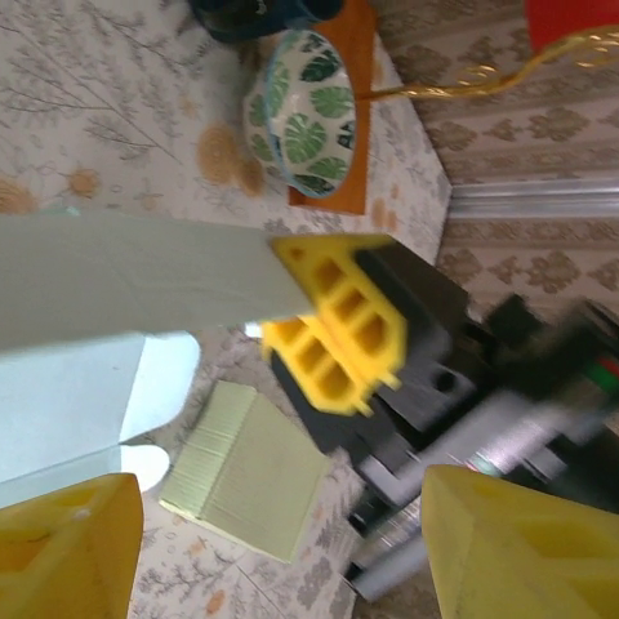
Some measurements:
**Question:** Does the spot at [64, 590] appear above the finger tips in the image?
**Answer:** no

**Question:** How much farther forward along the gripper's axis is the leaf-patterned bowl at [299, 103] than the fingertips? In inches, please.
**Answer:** 15.5 inches

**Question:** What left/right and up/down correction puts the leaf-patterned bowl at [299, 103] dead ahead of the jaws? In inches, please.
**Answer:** 0.8 inches right and 1.7 inches up

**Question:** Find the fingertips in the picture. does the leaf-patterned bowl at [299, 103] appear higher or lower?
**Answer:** higher

